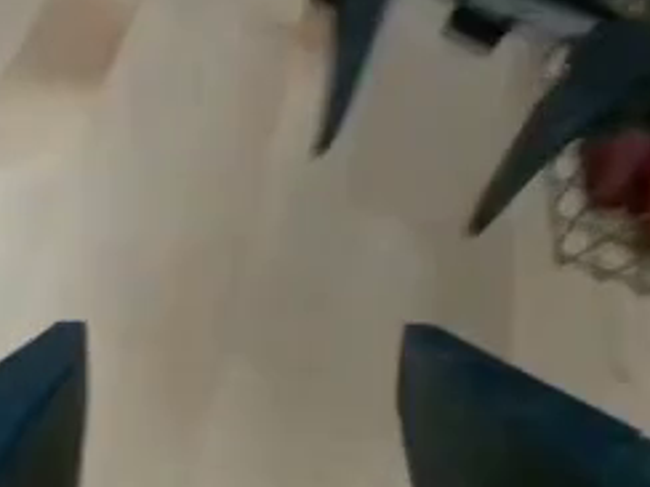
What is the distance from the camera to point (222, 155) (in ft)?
1.44

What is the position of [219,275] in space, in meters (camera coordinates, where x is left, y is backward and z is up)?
(0.050, -0.402, -0.015)

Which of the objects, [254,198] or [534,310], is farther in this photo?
[534,310]

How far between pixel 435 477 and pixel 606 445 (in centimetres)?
2.4

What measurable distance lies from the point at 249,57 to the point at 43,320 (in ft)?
0.68

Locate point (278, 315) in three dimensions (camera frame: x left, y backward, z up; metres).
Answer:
(0.023, -0.405, -0.033)

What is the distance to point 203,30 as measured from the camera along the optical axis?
48.4 cm

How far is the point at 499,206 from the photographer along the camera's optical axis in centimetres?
29.7

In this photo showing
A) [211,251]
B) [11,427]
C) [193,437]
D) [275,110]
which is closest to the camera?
[11,427]

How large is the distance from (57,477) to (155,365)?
297mm

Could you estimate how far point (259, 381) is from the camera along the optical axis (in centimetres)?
38.2

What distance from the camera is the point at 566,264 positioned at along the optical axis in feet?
1.65

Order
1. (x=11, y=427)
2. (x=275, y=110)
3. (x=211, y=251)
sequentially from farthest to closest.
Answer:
1. (x=275, y=110)
2. (x=211, y=251)
3. (x=11, y=427)

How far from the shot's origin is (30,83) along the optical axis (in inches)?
16.19

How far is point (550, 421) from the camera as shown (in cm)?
8.1

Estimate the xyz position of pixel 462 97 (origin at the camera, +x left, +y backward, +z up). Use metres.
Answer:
(-0.080, -0.546, 0.090)

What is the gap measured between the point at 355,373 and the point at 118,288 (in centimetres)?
11.6

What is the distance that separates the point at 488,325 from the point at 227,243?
0.14 m

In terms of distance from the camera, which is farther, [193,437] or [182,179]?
[182,179]

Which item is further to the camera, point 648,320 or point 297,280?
point 648,320

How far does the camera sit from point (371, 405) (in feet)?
1.31

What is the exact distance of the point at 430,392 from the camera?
0.10 metres

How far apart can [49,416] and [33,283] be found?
0.30 m
